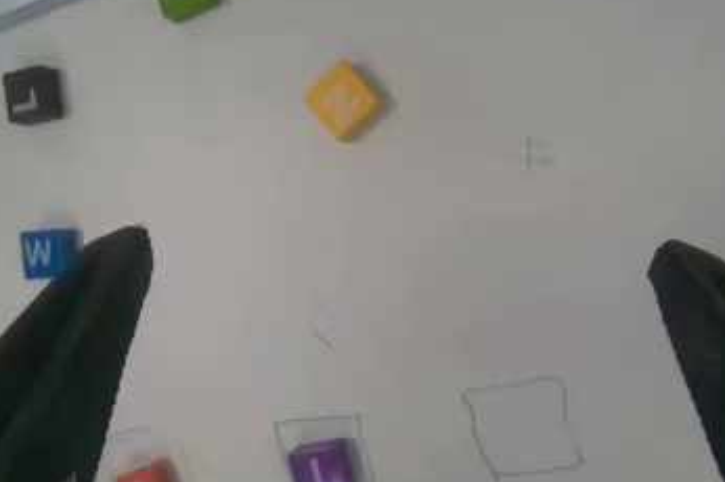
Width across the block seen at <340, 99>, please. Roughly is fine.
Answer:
roughly 3 centimetres
